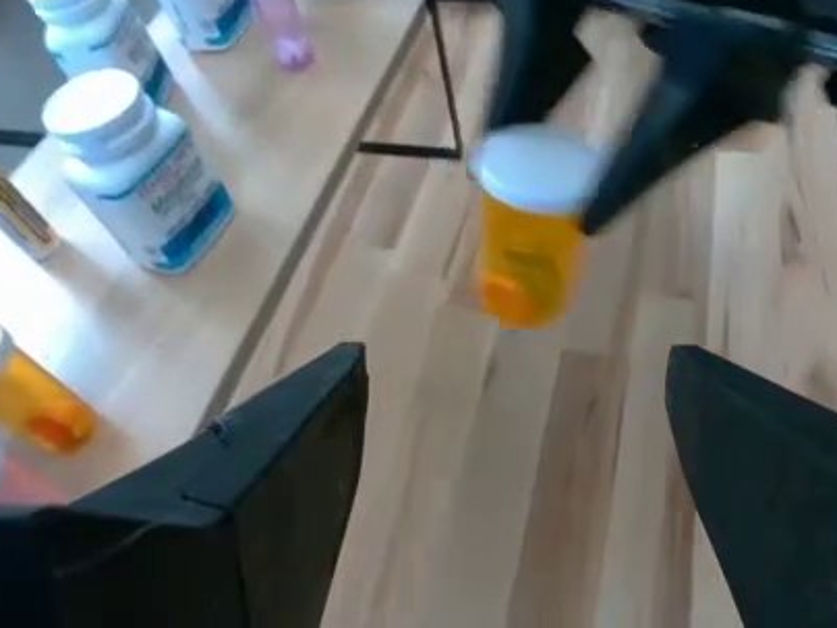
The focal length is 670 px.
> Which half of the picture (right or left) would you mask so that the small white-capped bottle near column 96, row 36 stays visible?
right
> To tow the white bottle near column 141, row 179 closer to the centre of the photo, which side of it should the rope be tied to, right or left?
right
